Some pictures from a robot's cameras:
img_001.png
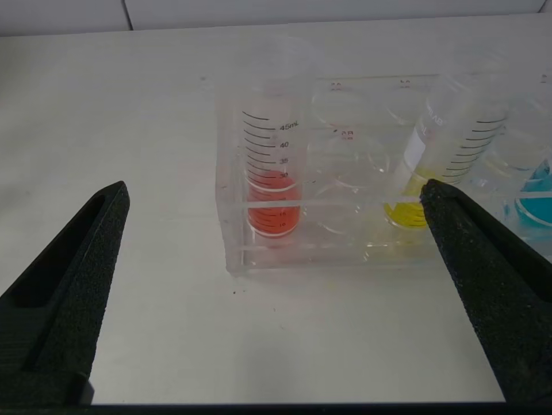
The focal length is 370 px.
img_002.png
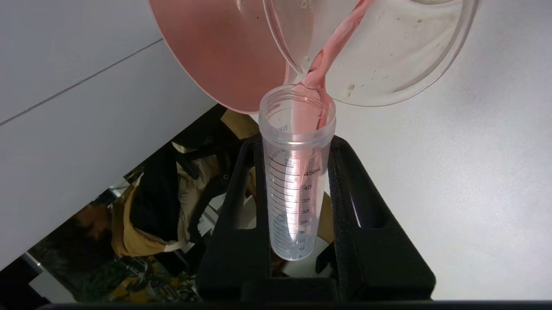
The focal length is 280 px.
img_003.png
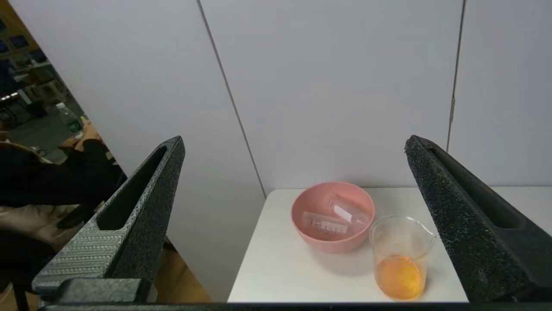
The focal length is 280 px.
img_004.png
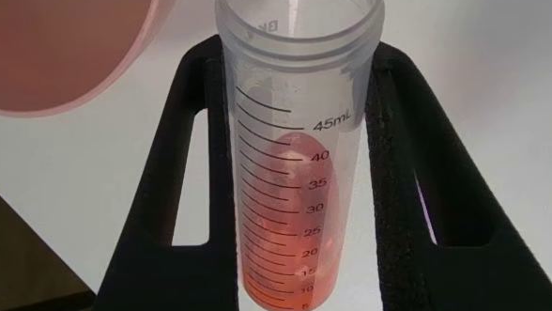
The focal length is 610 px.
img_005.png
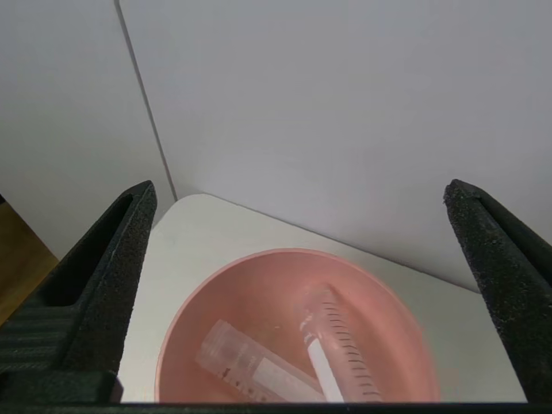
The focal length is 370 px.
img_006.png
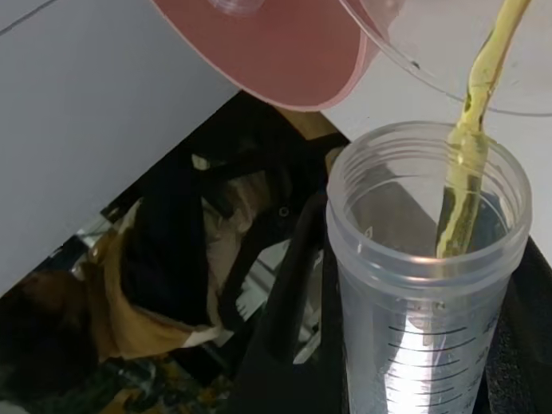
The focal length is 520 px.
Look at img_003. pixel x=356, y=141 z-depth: 0.57 m
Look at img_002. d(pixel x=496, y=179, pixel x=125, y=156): 0.65 m
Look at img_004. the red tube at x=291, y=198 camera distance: 0.13 m
